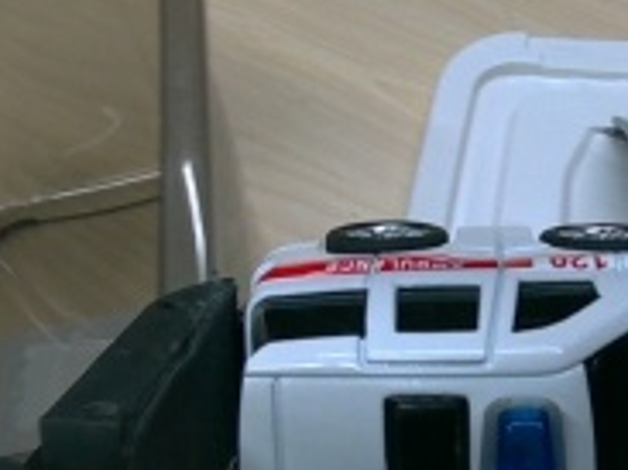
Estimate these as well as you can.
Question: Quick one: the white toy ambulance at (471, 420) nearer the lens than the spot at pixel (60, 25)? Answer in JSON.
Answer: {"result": true}

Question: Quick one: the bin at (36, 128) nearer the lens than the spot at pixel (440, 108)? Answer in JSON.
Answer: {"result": false}

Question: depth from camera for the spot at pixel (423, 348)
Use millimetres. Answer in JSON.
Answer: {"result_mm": 74}

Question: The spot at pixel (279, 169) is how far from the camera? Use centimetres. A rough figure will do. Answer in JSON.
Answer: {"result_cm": 34}

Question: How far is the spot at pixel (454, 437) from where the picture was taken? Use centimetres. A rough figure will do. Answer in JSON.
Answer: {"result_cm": 7}

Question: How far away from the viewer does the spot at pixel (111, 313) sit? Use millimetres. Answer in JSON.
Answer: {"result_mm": 304}

